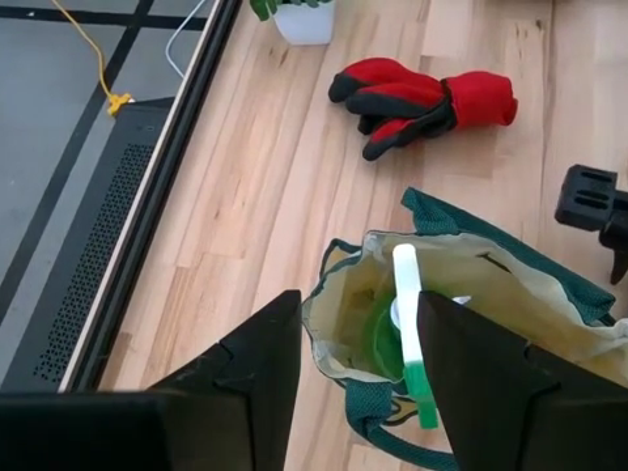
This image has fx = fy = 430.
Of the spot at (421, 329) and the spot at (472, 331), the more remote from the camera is the spot at (421, 329).
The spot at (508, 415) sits 0.063 meters from the camera.
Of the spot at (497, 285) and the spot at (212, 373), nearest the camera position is the spot at (212, 373).
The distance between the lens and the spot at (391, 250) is 0.253 meters.
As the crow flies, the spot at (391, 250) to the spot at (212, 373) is 0.199 meters.
